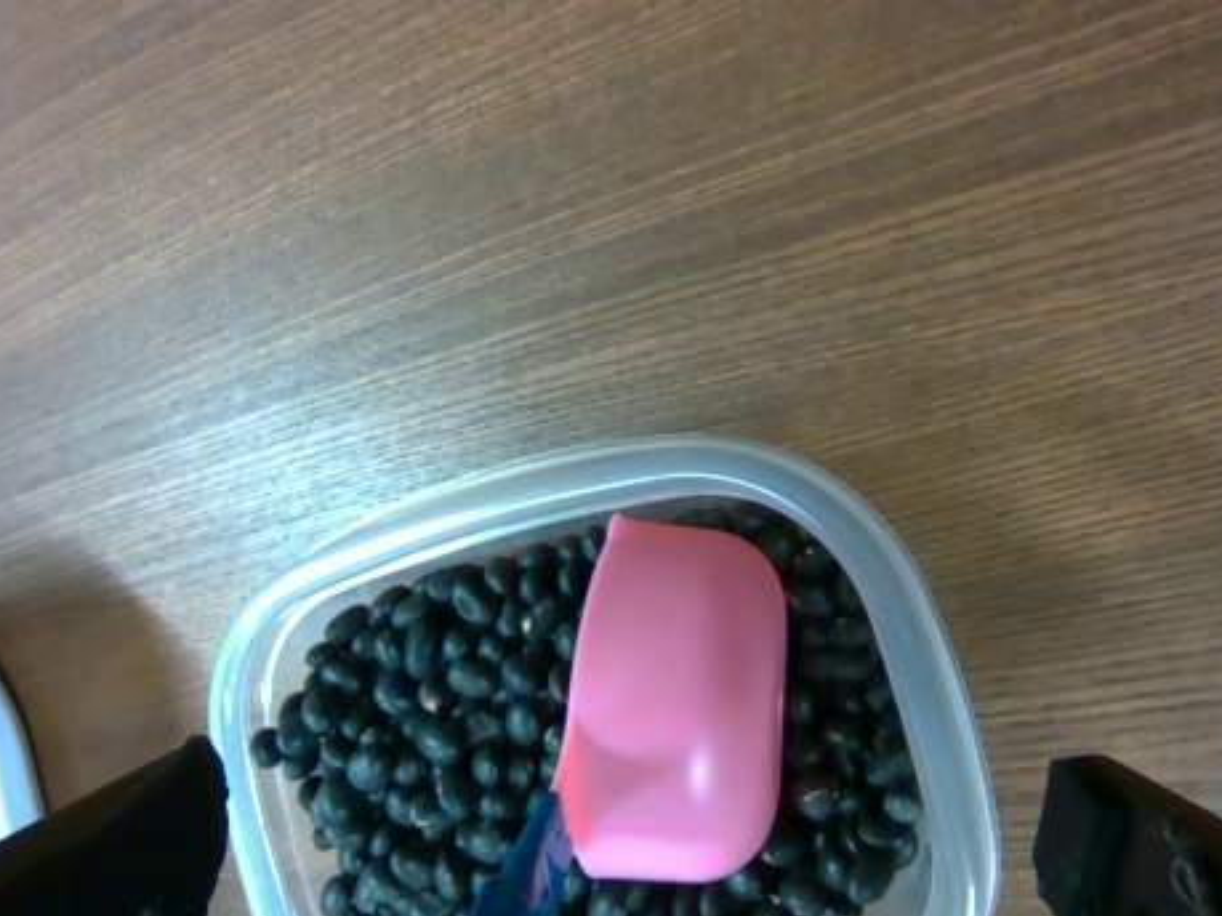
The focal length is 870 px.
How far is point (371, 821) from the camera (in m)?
0.196
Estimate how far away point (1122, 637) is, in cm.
19.7
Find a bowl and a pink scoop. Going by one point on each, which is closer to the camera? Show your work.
Bowl: pixel (475, 517), depth ≈ 18.0 cm
Pink scoop: pixel (674, 714), depth ≈ 15.8 cm
Compare the depths: 15.8 < 18.0
Closer to the camera: pink scoop
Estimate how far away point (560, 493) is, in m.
0.167
